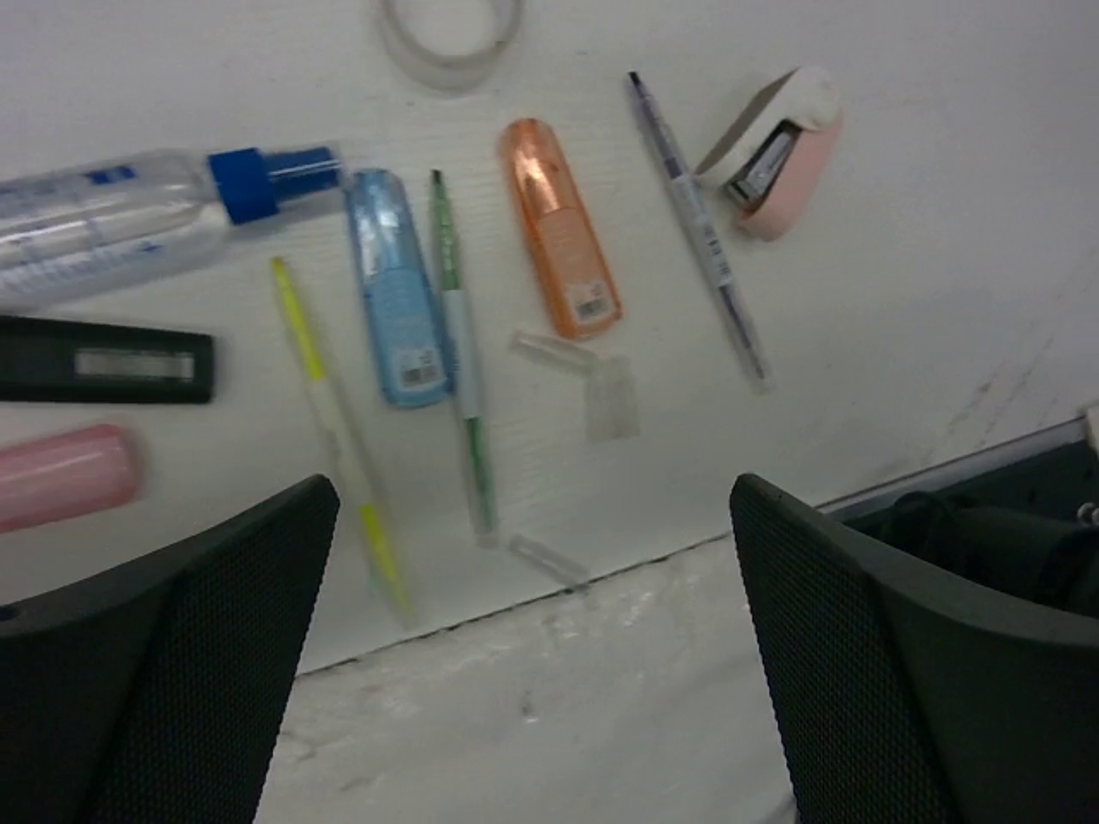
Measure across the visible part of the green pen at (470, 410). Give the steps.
Physical span ≈ 14.4 cm
Edges: (440, 171), (488, 542)
Span in pixels = sqrt((488 - 440)^2 + (542 - 171)^2) = 374 px
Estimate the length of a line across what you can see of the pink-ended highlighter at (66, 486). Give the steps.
Physical span ≈ 2.6 cm
Edges: (54, 437), (73, 515)
Span in pixels = sqrt((73 - 54)^2 + (515 - 437)^2) = 80 px
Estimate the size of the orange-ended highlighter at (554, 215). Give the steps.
Physical span ≈ 8.5 cm
Edges: (523, 121), (594, 334)
Span in pixels = sqrt((594 - 523)^2 + (334 - 121)^2) = 225 px
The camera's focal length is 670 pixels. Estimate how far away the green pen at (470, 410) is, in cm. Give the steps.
Depth = focal length * physical span / span in pixels = 670 * 14.4 / 374 = 25.8 cm
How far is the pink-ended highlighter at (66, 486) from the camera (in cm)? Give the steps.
Depth = focal length * physical span / span in pixels = 670 * 2.6 / 80 = 21.8 cm
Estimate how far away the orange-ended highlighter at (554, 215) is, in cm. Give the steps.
Depth = focal length * physical span / span in pixels = 670 * 8.5 / 225 = 25.3 cm
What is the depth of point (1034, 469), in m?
0.34
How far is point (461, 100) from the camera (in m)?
0.25
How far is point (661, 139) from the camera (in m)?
0.27
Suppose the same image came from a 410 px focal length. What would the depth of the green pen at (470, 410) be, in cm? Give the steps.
Depth = focal length * physical span / span in pixels = 410 * 14.4 / 374 = 15.8 cm
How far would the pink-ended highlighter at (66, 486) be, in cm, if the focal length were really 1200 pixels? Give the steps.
Depth = focal length * physical span / span in pixels = 1200 * 2.6 / 80 = 39.0 cm
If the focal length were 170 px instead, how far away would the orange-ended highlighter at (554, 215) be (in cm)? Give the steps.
Depth = focal length * physical span / span in pixels = 170 * 8.5 / 225 = 6.4 cm
